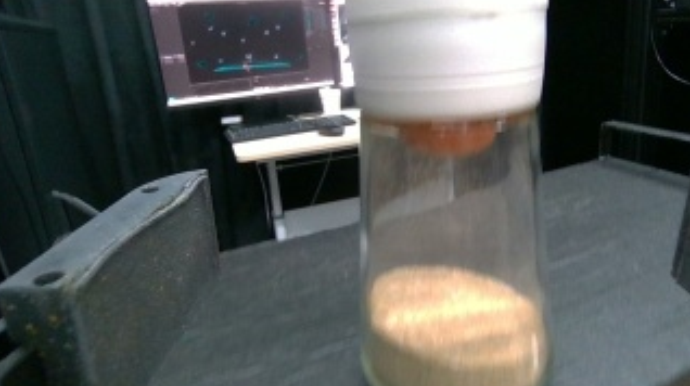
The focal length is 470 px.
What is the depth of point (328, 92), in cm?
187.4
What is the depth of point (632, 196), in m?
0.328
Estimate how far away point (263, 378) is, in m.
0.173
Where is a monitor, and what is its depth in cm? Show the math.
Pixel: (246, 44)
Edges: (157, 54), (332, 34)
Span in pixels = √((332 - 157)² + (54 - 34)²) = 176 px
True span ≈ 62.0 cm
Distance = focal length × true span / span in pixels = 470 × 62.0 / 176 = 165.6 cm
